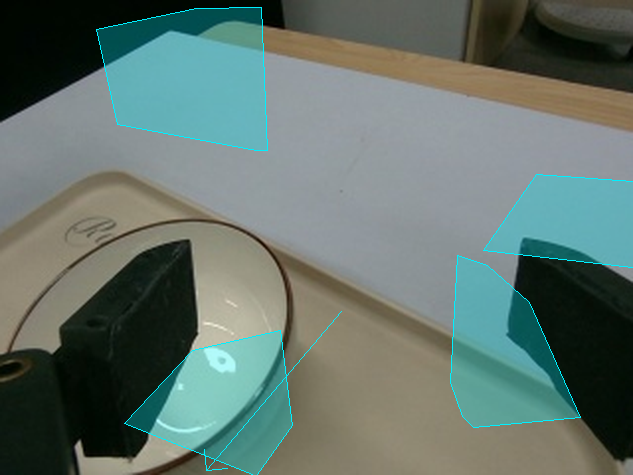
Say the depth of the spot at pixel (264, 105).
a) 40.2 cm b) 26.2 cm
a
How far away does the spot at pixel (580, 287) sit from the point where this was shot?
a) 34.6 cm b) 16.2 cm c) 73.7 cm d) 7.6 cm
d
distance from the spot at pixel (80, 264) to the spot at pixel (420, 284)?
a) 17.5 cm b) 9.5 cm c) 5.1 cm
a
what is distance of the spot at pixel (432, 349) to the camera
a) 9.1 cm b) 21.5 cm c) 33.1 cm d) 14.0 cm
b
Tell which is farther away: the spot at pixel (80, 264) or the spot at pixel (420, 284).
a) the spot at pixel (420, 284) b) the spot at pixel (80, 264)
a
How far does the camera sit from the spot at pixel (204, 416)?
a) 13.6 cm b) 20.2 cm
b
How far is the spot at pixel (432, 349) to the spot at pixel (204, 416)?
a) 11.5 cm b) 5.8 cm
a
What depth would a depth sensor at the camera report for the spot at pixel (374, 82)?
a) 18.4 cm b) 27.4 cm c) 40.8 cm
c
